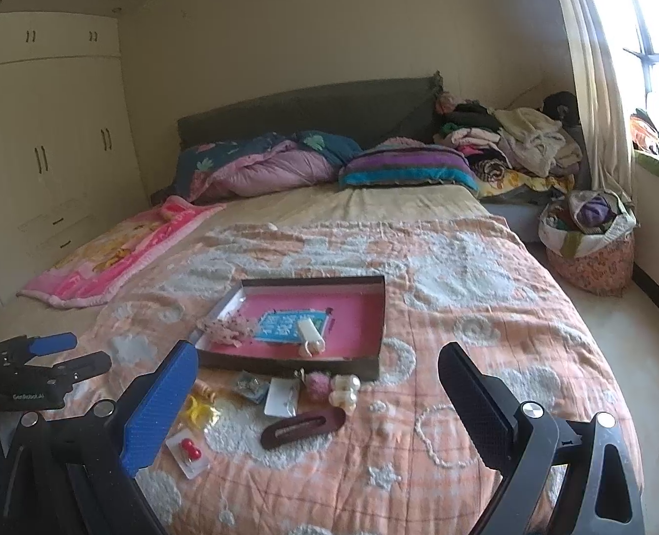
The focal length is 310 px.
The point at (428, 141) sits 1.955 m from the camera.
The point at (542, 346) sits 0.367 m from the camera.
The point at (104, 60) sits 1.833 m from the camera.
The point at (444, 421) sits 0.310 m from the camera.
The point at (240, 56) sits 2.043 m from the camera.
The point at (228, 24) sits 1.901 m from the camera.
